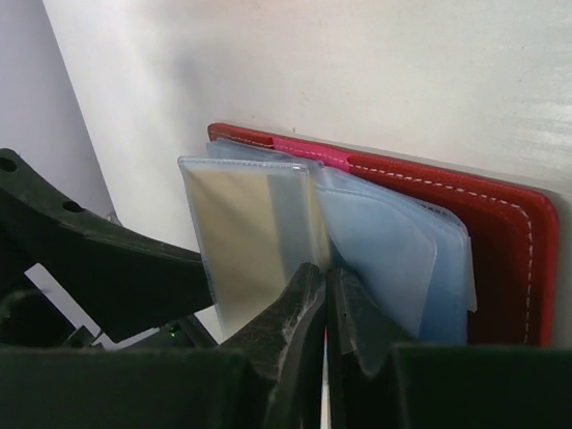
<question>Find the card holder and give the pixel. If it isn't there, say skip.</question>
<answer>(512,253)</answer>
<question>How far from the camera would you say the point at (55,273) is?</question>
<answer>Roughly 205 millimeters</answer>
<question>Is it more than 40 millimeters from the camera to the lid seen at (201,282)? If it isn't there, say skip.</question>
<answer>skip</answer>
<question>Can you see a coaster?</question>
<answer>Nope</answer>
